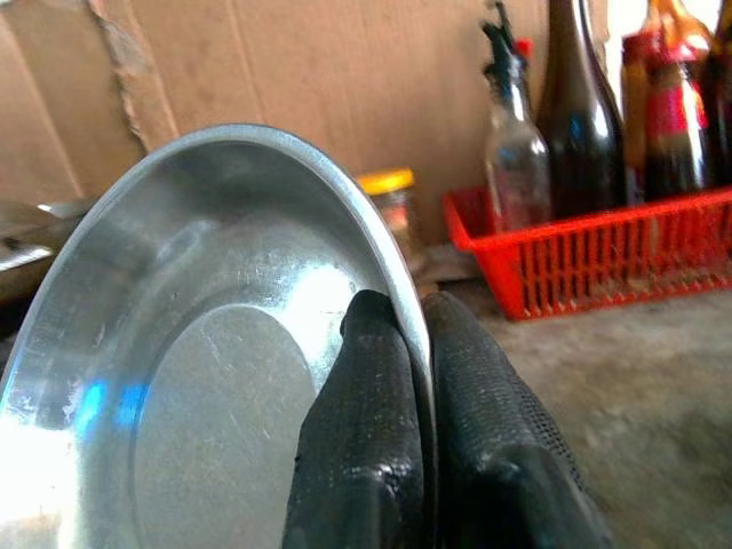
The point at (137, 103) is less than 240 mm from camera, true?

no

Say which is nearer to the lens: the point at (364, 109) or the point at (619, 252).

the point at (619, 252)

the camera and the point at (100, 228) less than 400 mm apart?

yes

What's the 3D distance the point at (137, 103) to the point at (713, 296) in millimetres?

610 mm

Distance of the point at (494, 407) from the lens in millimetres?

61 mm

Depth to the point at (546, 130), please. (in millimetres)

372 mm

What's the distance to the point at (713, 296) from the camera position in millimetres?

335 mm

